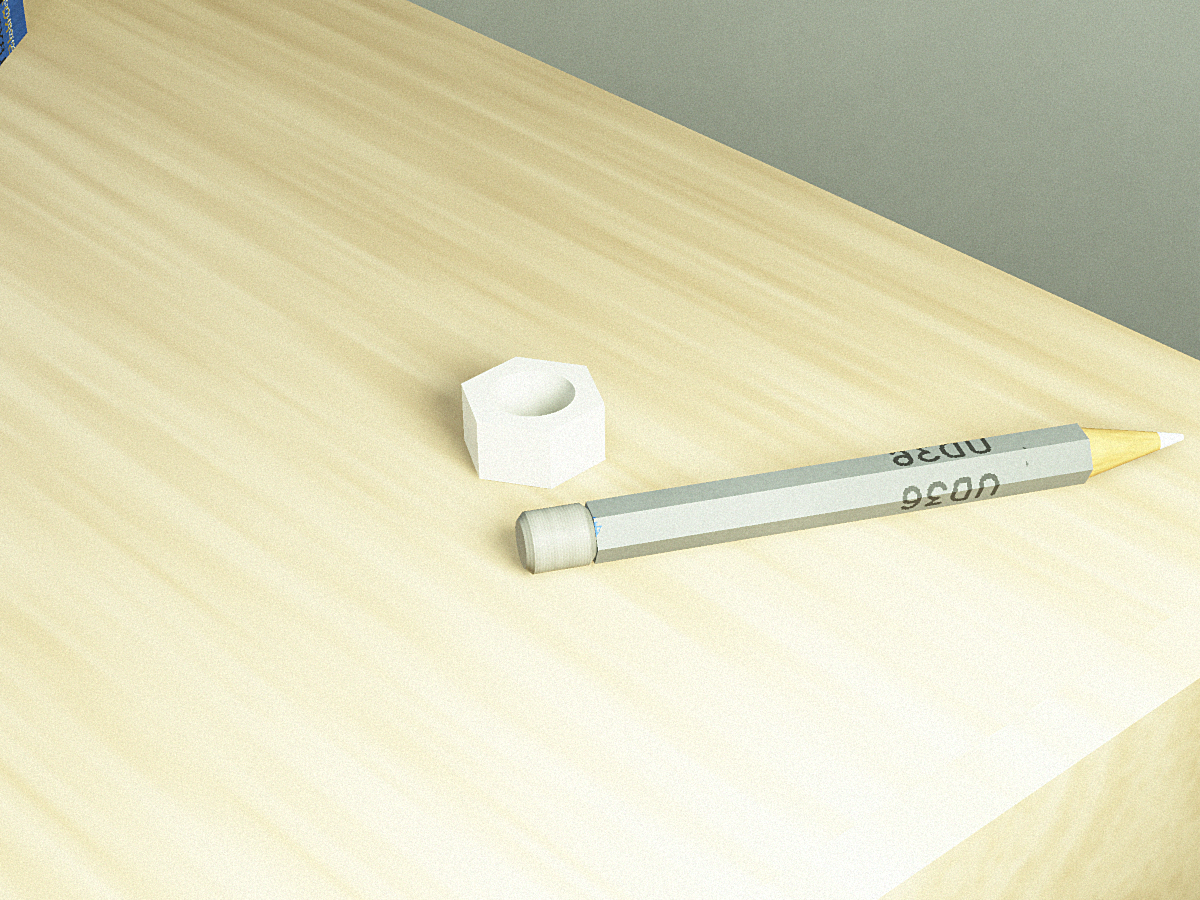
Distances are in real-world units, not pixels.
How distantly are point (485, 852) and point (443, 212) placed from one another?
169 millimetres

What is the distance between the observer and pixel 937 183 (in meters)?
1.024

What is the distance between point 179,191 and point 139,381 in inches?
2.56

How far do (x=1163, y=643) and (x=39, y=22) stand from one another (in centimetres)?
28.5

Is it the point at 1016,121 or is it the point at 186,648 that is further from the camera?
the point at 1016,121

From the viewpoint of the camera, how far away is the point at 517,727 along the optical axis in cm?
35.2

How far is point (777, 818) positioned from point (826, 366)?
10.9cm

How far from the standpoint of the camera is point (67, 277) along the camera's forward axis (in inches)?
17.94

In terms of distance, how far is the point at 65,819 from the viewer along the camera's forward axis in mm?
338

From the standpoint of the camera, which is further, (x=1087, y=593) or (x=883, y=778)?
(x=1087, y=593)

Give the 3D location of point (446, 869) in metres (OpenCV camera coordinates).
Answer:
(-0.019, 0.051, 0.329)

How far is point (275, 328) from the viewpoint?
0.440 meters

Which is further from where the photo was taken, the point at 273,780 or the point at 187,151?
the point at 187,151

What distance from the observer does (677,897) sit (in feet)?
1.064

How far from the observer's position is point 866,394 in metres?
0.420

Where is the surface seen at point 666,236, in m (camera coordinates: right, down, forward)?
(0.011, -0.037, 0.464)

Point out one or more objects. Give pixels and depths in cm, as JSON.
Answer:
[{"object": "pencil", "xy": [823, 494], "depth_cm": 38.4}]

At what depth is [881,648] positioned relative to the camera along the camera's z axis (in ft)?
1.197
